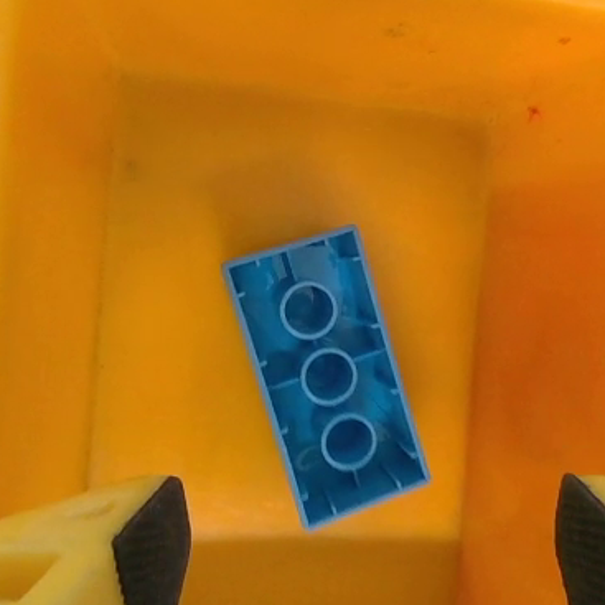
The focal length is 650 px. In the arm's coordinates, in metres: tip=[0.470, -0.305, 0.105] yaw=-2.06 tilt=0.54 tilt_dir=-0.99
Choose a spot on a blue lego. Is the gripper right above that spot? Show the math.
Blue lego: at (305, 305)
Spot straight below the gripper: (302, 423)
Offset right in the image ≈ 0.002 m
Offset up in the image ≈ 0.027 m
Image right, in the arm's axes = (cos(yaw), sin(yaw)) = (cos(-2.06), sin(-2.06)) = (-0.470, -0.883)
Image up, in the arm's axes = (-sin(yaw), cos(yaw)) = (0.883, -0.470)
Move = offset right * image right + offset up * image up = 0.002 * (-0.470, -0.883) + 0.027 * (0.883, -0.470) = (0.023, -0.014) m
Goal = tip + move = (0.470, -0.305) + (0.023, -0.014) = (0.493, -0.319) m
Length of the move = sqrt(0.023^2 + (-0.014)^2) = 0.027 m
Lined up (within 0.02 m)? 0.027 >= 0.02, so no
